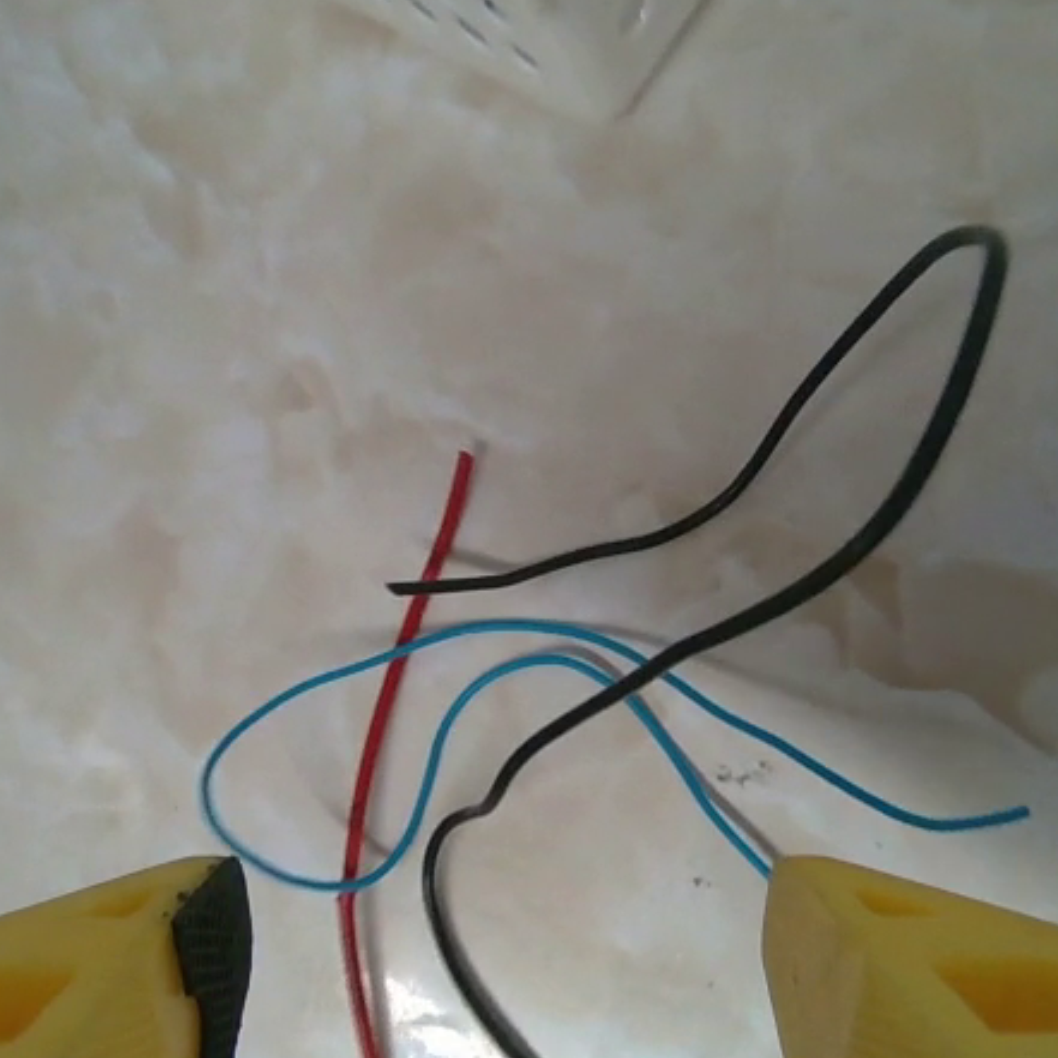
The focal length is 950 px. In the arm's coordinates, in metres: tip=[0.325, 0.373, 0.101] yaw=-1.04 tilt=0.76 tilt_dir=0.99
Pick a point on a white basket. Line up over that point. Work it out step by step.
White basket: pixel (576, 34)
Where the gripper would land: (688, 832)
Offset right in the picture ~ -0.005 m
Offset up in the picture ~ 0.141 m
Picture right, in the arm's axes = (cos(yaw), sin(yaw)) = (cos(-1.04), sin(-1.04)) = (0.506, -0.862)
Picture up, in the arm's axes = (-sin(yaw), cos(yaw)) = (0.862, 0.506)
Move = offset right * picture right + offset up * picture up = -0.005 * (0.506, -0.862) + 0.141 * (0.862, 0.506) = (0.119, 0.076) m
Goal = tip + move = (0.325, 0.373) + (0.119, 0.076) = (0.444, 0.449) m
Distance to move = sqrt(0.119**2 + 0.076**2) = 0.141 m
Lined up before moving (within 0.02 m)? 0.141 >= 0.02, so no
